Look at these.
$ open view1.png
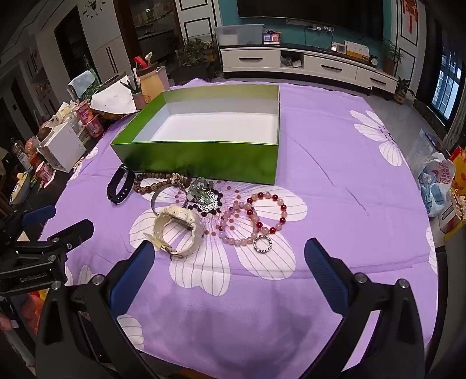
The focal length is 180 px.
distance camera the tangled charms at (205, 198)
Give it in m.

0.254 meters.

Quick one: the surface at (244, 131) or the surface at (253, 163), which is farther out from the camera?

The surface at (244, 131).

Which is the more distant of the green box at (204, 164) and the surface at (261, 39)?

The surface at (261, 39).

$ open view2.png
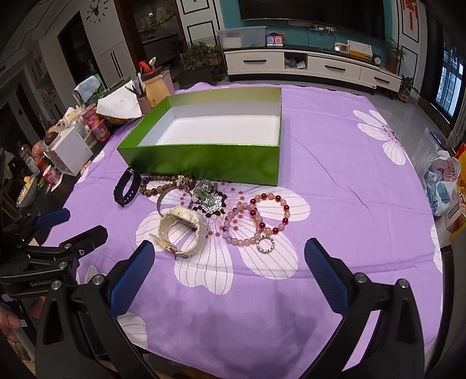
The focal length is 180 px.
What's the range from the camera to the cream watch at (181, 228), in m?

0.241 meters.

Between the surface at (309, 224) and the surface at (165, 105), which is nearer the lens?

The surface at (309, 224).

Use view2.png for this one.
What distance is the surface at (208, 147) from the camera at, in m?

0.228 meters.

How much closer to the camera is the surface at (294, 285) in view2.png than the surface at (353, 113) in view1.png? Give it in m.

0.195 meters.

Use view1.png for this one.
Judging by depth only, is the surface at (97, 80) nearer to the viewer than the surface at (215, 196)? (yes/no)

No.

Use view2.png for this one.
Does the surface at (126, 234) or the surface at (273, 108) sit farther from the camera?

The surface at (273, 108).

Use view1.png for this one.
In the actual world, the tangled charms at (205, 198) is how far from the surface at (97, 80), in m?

0.756 meters.

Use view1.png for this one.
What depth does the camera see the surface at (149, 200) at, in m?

0.266 meters.

